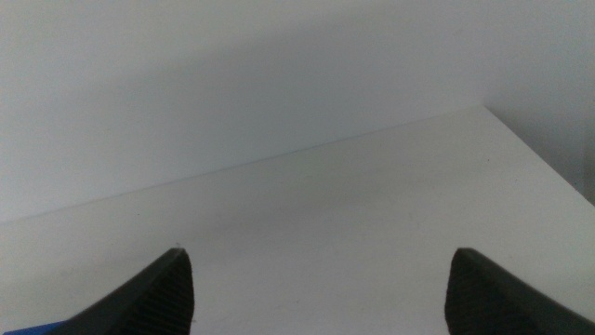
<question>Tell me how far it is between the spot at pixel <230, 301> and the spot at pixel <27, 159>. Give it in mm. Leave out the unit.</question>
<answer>479</answer>
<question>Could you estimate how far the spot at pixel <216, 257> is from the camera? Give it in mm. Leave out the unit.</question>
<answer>471</answer>
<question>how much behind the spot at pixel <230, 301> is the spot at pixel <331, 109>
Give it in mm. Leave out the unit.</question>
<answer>231</answer>
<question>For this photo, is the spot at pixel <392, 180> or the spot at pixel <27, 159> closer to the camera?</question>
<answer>spot at pixel <392, 180></answer>
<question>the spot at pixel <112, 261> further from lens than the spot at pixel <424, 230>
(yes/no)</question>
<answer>Yes</answer>
